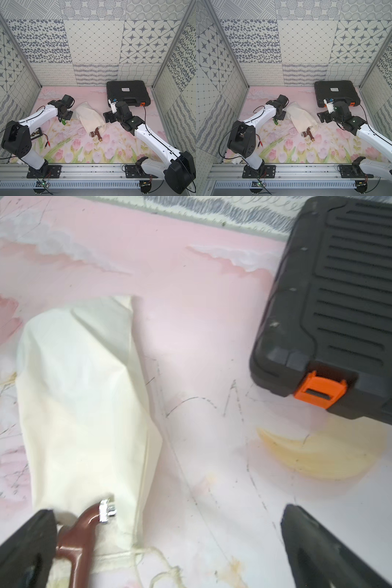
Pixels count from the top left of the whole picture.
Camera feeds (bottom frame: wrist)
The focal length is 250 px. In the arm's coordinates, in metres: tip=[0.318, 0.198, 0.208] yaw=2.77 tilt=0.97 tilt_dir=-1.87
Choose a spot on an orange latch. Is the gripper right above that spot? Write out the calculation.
Orange latch: pixel (319, 389)
Spot straight below the gripper: (185, 524)
Error right in the image ≈ 0.143 m
Error up in the image ≈ 0.116 m
Image right, in the arm's axes = (cos(yaw), sin(yaw)) = (cos(2.77), sin(2.77)) = (-0.932, 0.363)
Image up, in the arm's axes = (-sin(yaw), cos(yaw)) = (-0.363, -0.932)
Move = error right × image right + error up × image up = 0.143 × (-0.932, 0.363) + 0.116 × (-0.363, -0.932) = (-0.175, -0.056) m
Target = tip + move = (0.318, 0.198) + (-0.175, -0.056) = (0.143, 0.142) m
Distance to move = √((-0.175)² + (-0.056)²) = 0.184 m
Lined up (within 0.02 m)? 0.184 ≥ 0.02, so no
